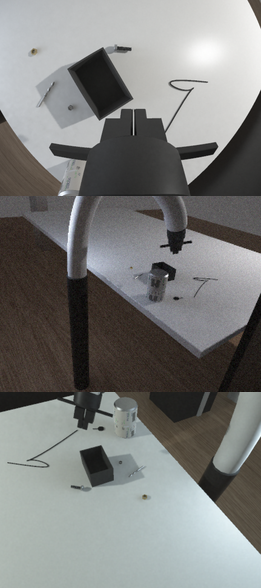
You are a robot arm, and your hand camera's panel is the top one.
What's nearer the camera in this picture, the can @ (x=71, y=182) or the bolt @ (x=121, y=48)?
can

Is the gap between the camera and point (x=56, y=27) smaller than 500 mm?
yes

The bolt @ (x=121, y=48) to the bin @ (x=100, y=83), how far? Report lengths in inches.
3.1

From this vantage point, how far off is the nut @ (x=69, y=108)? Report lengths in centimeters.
23.6

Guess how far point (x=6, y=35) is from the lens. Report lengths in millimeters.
180

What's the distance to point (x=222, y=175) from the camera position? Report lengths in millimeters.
339

